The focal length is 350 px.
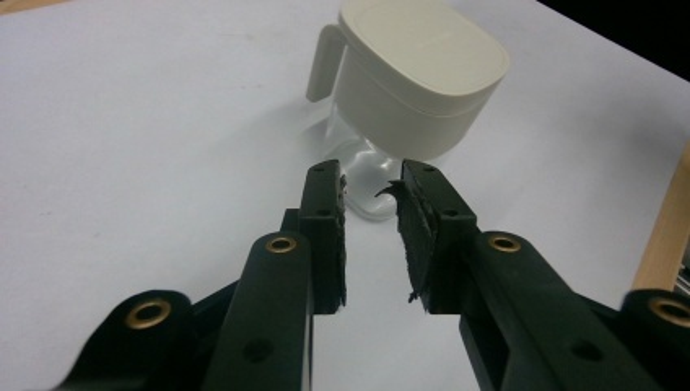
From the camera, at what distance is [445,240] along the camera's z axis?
0.081 meters

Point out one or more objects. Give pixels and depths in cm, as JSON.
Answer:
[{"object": "jar", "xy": [415, 80], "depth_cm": 16.1}]

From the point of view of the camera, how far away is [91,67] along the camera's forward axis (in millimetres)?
277

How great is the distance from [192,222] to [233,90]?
12.8cm

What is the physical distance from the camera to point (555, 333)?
5.3cm

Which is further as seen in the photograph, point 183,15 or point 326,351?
point 183,15

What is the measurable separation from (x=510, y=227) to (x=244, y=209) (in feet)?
0.659

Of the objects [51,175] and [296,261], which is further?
[51,175]

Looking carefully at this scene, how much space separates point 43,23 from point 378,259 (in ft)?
1.102

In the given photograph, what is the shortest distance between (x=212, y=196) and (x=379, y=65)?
0.139 metres

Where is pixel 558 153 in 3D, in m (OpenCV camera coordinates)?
(0.210, -0.041, 0.345)

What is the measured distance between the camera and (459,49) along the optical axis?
184 mm

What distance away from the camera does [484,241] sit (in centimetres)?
7.6

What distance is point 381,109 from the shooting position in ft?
0.572

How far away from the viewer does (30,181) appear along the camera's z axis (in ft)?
0.702

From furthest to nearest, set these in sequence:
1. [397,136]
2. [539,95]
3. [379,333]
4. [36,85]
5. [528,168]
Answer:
[539,95]
[528,168]
[36,85]
[379,333]
[397,136]

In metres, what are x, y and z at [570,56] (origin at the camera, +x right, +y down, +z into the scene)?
(0.307, -0.190, 0.477)

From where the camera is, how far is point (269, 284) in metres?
0.062
